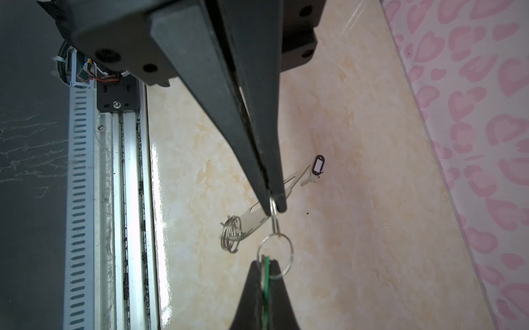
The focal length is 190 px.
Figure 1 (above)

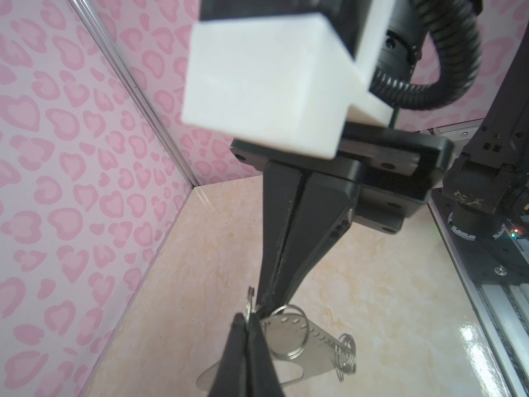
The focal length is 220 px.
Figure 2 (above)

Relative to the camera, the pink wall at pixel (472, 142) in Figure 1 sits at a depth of 459mm.
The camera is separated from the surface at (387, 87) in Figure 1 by 533mm.
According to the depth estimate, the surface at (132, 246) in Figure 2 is 624mm from the camera.
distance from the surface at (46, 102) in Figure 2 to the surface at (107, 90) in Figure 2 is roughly 174mm
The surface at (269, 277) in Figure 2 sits 116mm from the camera.
